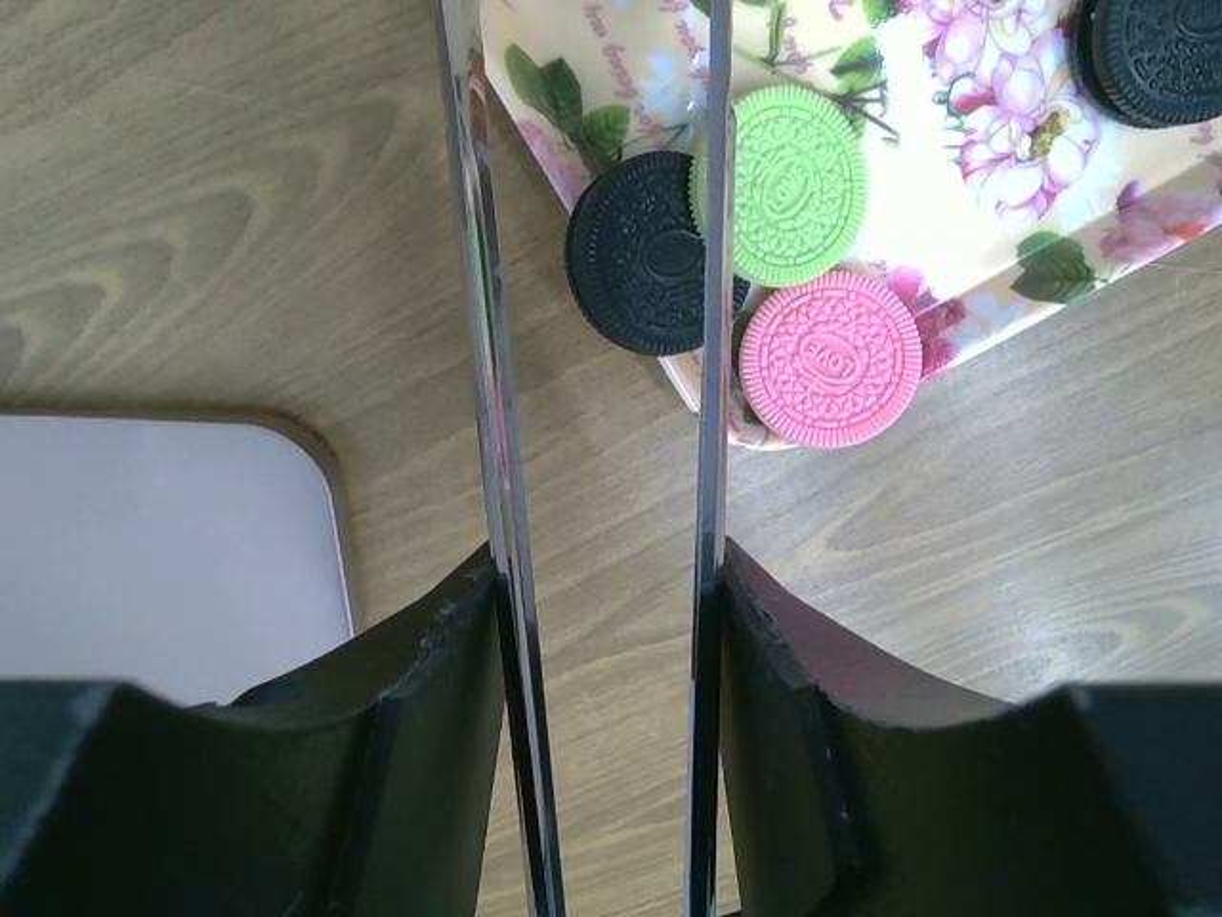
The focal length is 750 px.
Q1. Of the black cookie located at column 634, row 247 and the pink cookie located at column 829, row 358, how many sit further right in the photo than the pink cookie located at column 829, row 358: none or one? Answer in JSON.
A1. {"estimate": "none"}

Q2. To make the black cookie located at column 634, row 247 bump the pink cookie located at column 829, row 358 by a sideways shove, should the shove go leftward or rightward, as the camera sees it? Answer in JSON.
A2. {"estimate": "rightward"}

Q3. Measuring x from the photo's centre, increasing to the right, is the floral tray located at column 1016, row 199's horizontal error positive or negative? Answer in JSON.
A3. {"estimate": "positive"}

Q4. Starting from the centre of the picture, which direction leads away from the floral tray located at column 1016, row 199, right or left? Answer in JSON.
A4. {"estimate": "left"}

